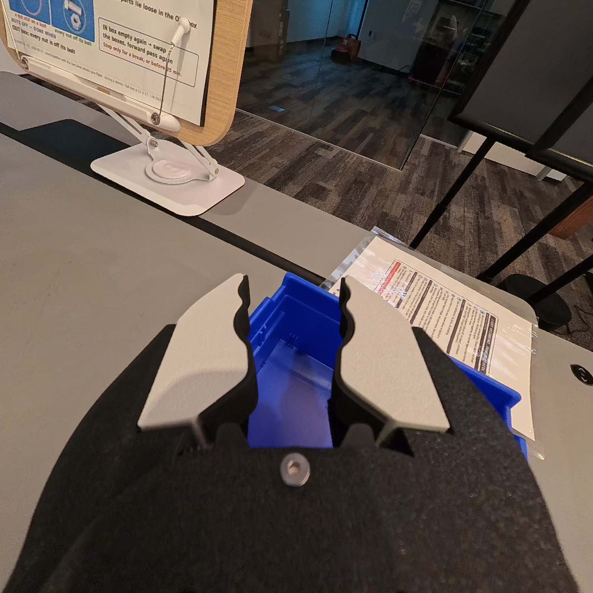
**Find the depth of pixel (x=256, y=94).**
It's 301.2cm away.

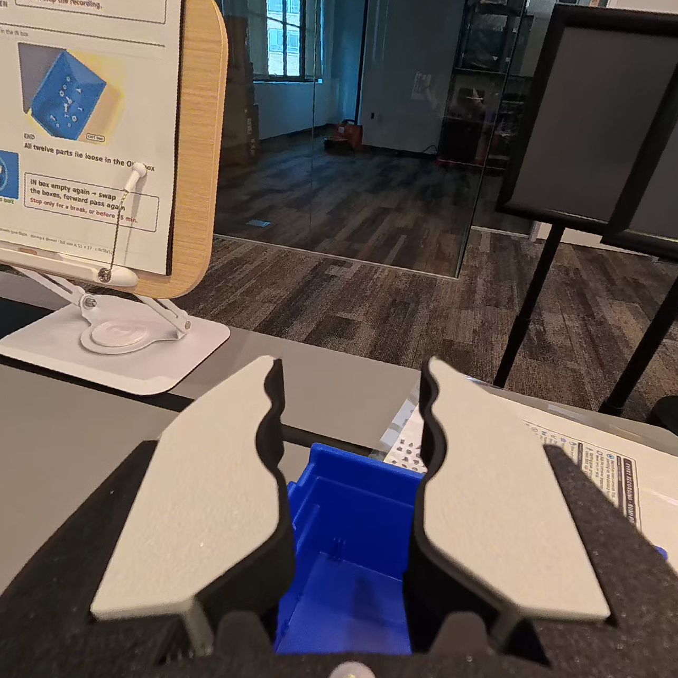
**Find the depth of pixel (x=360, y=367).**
It's 53.3cm away.

